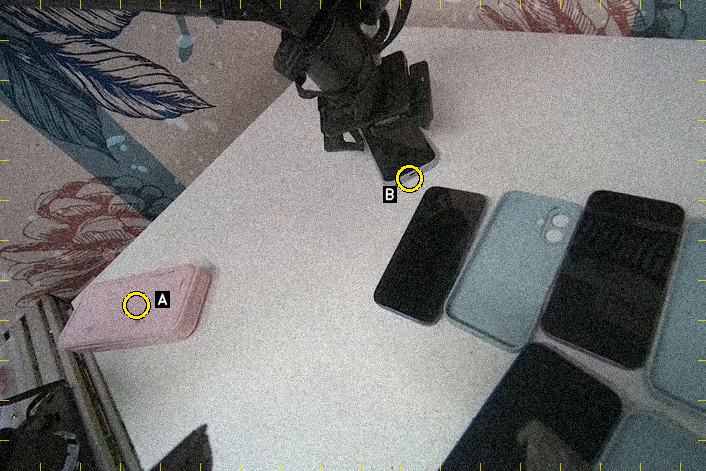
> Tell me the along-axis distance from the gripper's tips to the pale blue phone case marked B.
The axial distance from the jaws to the pale blue phone case marked B is 352 mm.
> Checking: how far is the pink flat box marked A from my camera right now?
The z-distance from the camera to the pink flat box marked A is 421 mm.
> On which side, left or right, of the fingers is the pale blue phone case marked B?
The lateral correction needed for the pale blue phone case marked B is to the right.
